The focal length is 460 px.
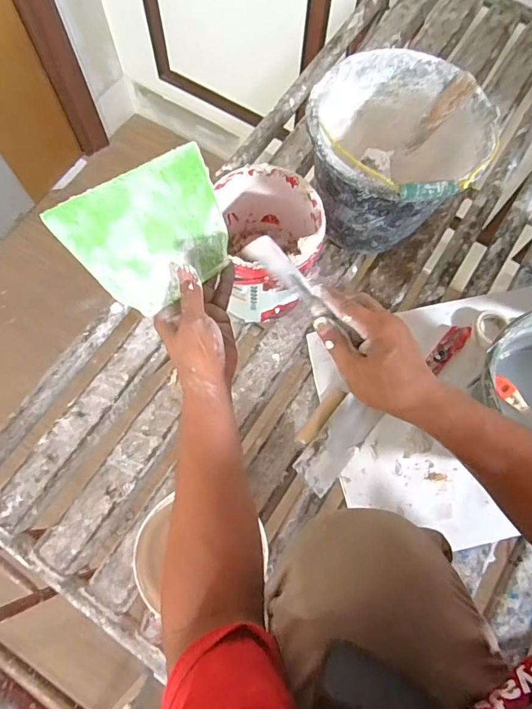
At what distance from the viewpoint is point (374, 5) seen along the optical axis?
101.6cm

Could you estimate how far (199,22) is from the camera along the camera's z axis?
6.711ft

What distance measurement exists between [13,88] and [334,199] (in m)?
2.009

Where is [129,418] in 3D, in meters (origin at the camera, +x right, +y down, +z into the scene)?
(-0.220, 0.102, 0.740)

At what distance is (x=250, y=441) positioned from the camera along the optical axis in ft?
2.406

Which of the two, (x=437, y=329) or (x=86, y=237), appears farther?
(x=437, y=329)

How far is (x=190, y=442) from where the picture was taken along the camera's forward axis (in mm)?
445

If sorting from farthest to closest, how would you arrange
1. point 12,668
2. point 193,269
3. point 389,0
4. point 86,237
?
point 389,0 > point 12,668 > point 193,269 > point 86,237

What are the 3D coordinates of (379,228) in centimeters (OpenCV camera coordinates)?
(18.6, -20.7, 75.2)

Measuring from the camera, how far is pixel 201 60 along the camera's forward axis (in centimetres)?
218.6

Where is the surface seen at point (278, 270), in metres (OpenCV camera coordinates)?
(0.013, -0.084, 0.457)

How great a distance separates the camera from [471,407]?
0.401m

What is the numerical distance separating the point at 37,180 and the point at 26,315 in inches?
28.26

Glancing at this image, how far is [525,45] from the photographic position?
0.997 m

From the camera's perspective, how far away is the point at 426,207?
699mm

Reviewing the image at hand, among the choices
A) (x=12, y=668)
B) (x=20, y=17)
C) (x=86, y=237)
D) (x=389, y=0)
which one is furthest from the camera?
(x=20, y=17)

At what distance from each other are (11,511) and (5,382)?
1874 mm

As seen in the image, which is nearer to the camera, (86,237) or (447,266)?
(86,237)

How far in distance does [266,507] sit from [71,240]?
1.556ft

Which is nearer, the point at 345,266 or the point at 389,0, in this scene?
the point at 345,266

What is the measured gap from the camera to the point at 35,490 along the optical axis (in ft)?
2.254

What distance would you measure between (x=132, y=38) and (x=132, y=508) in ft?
7.767

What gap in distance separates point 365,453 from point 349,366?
1.098ft
